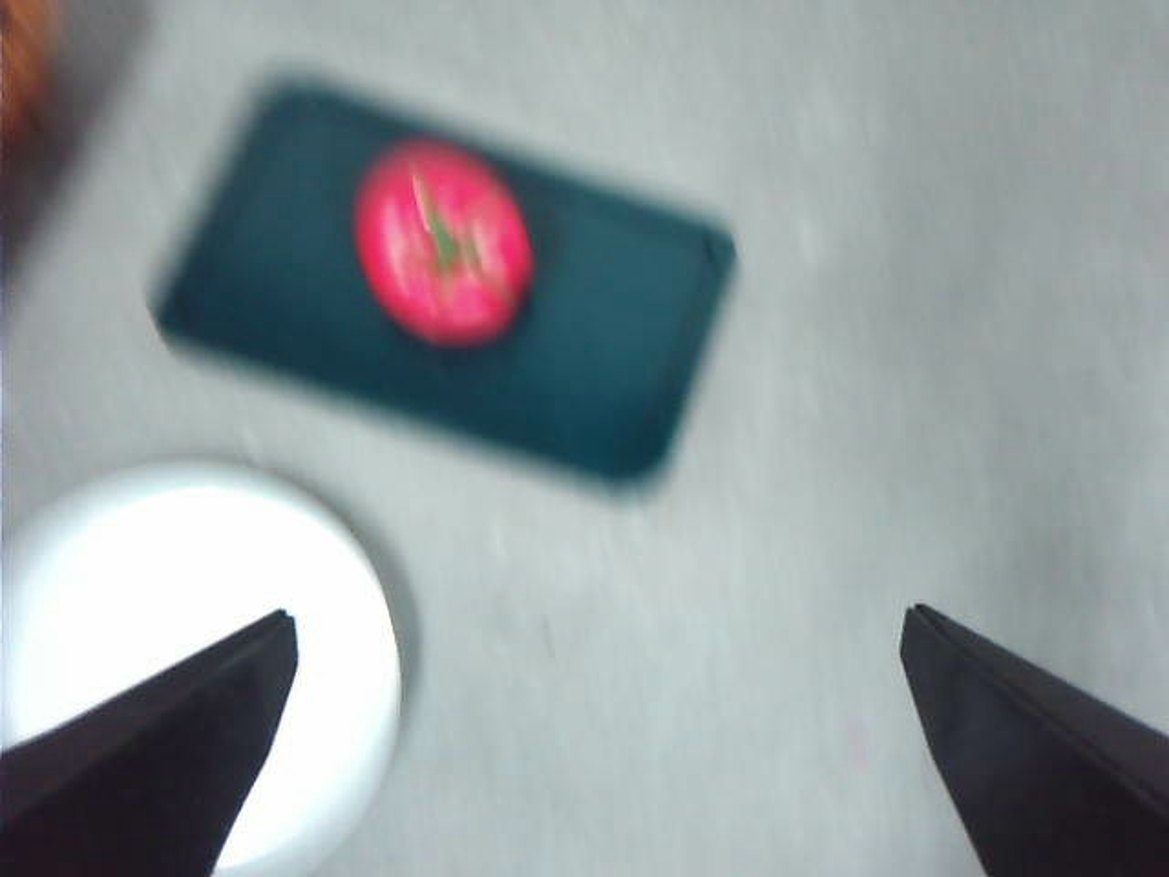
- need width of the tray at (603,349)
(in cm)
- Approximately 14.7 cm.
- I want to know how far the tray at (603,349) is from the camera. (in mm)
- Approximately 426 mm.
